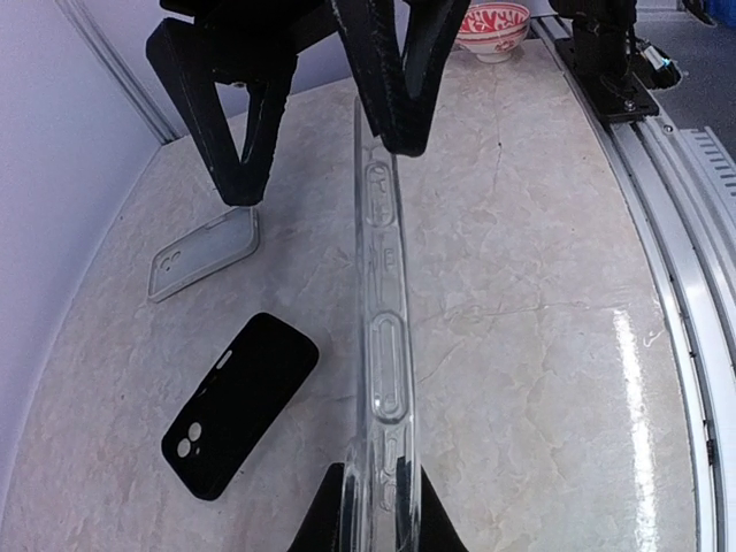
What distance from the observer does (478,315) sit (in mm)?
273

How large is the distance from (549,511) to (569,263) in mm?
169

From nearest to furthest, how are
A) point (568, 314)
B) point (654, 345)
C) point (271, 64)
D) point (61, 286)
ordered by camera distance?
point (271, 64), point (654, 345), point (568, 314), point (61, 286)

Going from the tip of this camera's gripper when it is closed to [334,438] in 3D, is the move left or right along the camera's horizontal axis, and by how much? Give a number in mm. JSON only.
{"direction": "left", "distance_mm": 25}

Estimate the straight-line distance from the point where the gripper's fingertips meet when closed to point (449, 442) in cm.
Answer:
15.2

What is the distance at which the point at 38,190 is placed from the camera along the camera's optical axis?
0.486 m

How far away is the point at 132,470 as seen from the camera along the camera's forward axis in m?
0.294

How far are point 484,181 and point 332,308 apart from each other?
173 mm

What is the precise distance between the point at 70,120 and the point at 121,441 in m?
0.566

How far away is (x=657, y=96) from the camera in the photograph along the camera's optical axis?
12.90 inches

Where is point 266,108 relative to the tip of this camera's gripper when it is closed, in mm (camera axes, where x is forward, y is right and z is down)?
(59, -44, -120)

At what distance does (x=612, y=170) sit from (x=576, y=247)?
0.316ft

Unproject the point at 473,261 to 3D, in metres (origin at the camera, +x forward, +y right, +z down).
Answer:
(0.300, 0.078, -0.011)

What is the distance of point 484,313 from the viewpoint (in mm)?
273

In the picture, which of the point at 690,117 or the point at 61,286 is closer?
the point at 690,117

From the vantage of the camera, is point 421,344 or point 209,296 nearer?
point 421,344

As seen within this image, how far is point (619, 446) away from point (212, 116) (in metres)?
0.260

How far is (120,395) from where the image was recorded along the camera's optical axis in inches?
13.89

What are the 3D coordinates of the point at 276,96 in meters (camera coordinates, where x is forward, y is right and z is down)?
(0.157, -0.039, -0.076)

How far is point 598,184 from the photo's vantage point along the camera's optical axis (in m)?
0.298

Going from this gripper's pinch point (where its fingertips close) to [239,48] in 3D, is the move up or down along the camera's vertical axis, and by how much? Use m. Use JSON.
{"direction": "up", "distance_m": 0.146}

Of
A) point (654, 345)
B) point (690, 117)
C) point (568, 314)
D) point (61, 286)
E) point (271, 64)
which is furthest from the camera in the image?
point (61, 286)

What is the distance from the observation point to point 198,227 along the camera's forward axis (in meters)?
0.470

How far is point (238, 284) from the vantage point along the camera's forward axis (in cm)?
38.0

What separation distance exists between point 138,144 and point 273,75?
71.4 cm

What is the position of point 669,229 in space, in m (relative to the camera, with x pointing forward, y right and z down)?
(0.250, 0.229, -0.036)
